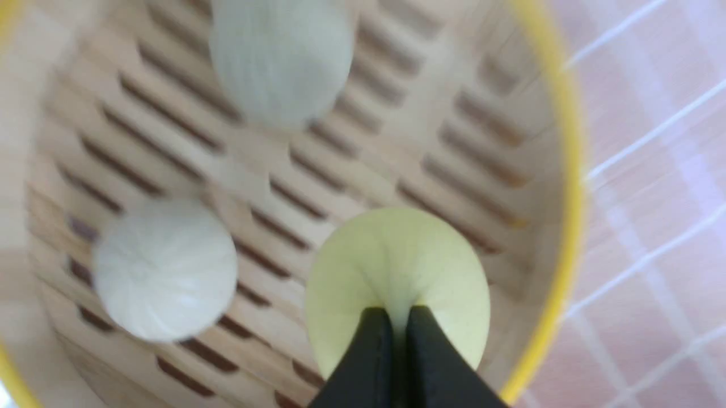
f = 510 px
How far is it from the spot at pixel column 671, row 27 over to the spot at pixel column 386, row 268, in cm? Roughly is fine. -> 22 cm.
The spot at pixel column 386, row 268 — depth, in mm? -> 118 mm.
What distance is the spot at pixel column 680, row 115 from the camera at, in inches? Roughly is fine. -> 10 in.
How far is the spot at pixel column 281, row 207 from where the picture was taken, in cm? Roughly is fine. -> 23 cm.
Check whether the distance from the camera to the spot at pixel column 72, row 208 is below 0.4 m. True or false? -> True.
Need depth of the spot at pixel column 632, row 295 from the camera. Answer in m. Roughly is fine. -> 0.25 m.
